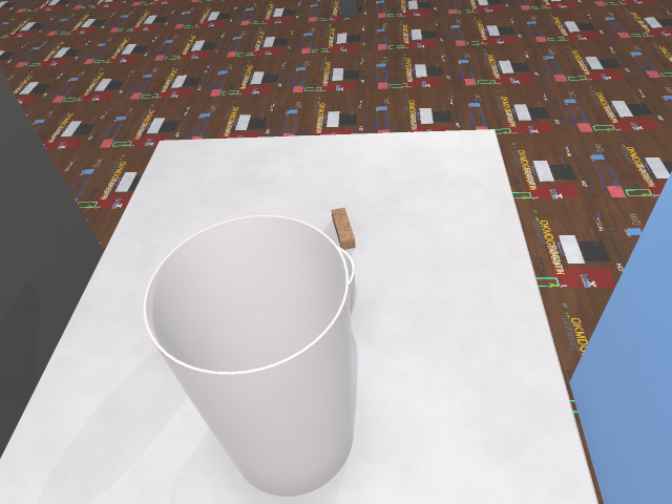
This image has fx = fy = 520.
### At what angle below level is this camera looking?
46 deg

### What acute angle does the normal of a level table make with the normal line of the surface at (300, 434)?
88 deg

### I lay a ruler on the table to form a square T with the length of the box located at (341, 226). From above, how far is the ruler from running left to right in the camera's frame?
7 deg

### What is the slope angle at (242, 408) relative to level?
88 deg

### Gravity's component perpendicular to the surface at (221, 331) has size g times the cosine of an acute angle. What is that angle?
88 deg

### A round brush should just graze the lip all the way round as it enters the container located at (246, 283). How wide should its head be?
0.124 m

